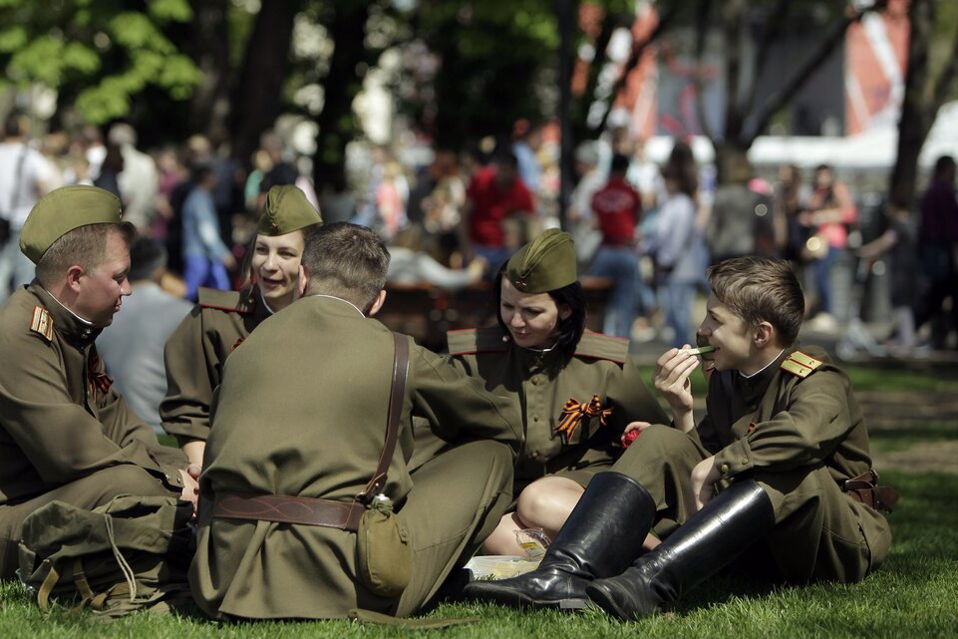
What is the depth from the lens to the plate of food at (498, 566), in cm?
1269.5
